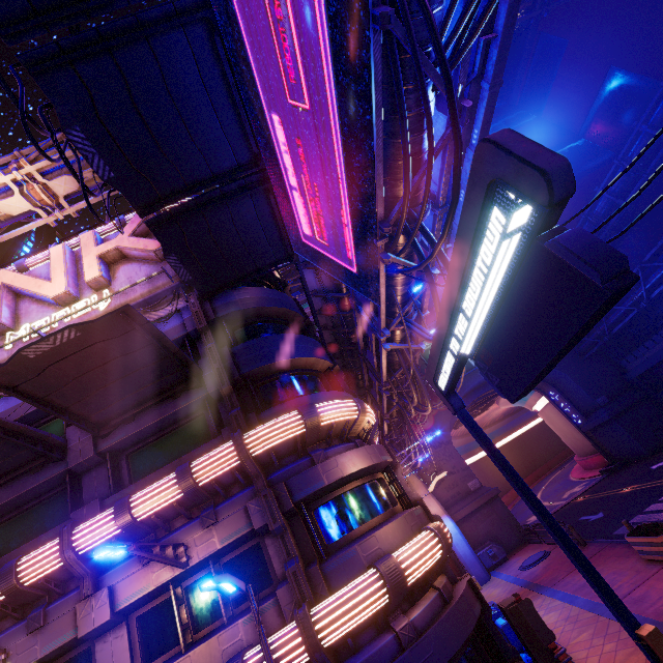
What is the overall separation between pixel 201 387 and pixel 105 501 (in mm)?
4350

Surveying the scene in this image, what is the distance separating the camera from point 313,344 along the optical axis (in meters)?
14.4

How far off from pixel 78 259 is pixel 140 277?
3894 mm

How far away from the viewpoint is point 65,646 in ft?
28.5

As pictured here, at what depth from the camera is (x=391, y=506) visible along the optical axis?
11.4 metres

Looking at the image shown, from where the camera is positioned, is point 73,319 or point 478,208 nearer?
point 478,208

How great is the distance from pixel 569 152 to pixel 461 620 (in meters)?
42.5

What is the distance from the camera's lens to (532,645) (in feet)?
30.7

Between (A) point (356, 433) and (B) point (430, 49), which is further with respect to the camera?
(A) point (356, 433)

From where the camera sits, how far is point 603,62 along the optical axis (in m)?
30.7

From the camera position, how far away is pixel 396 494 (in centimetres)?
1168

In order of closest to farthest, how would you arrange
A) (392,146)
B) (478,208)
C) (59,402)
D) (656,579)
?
(478,208) < (392,146) < (59,402) < (656,579)

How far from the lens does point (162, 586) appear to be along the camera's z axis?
29.6 feet

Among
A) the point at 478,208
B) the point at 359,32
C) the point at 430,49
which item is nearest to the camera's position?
the point at 478,208

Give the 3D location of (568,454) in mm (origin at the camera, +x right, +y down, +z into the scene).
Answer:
(46191, 23955, 64688)

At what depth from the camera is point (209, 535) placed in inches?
370

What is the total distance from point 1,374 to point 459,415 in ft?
36.4

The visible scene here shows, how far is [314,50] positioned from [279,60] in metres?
1.17

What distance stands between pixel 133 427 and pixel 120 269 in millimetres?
6994

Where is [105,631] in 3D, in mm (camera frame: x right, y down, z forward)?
(-6039, 8001, 8844)

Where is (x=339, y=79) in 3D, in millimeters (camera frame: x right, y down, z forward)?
(142, -4595, 6039)

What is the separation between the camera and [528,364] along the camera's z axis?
12.6ft

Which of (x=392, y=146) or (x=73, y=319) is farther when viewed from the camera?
(x=73, y=319)
